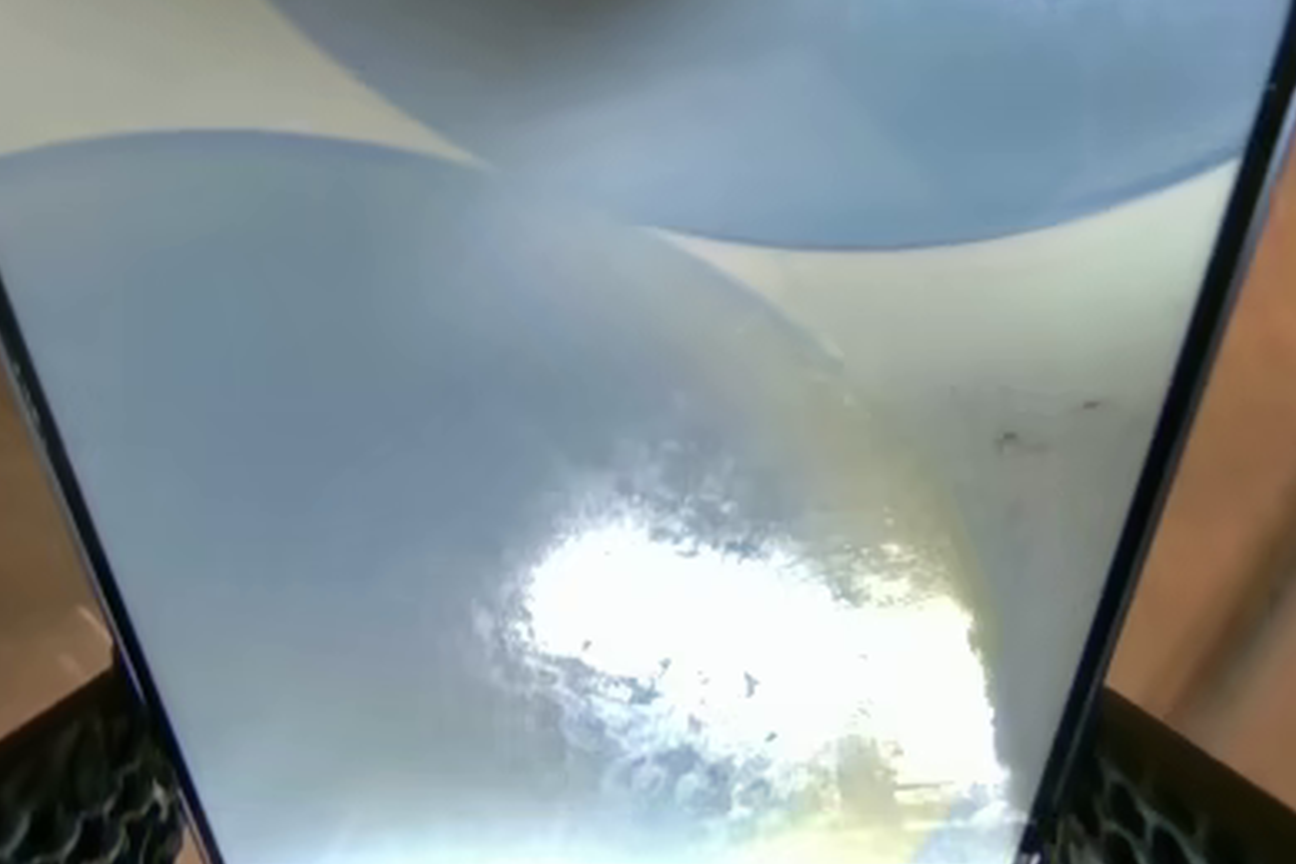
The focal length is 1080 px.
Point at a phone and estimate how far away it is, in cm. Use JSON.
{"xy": [606, 191], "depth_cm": 6.3}
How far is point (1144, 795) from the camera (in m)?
0.078
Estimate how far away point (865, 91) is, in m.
0.059
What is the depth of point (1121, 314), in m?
0.066
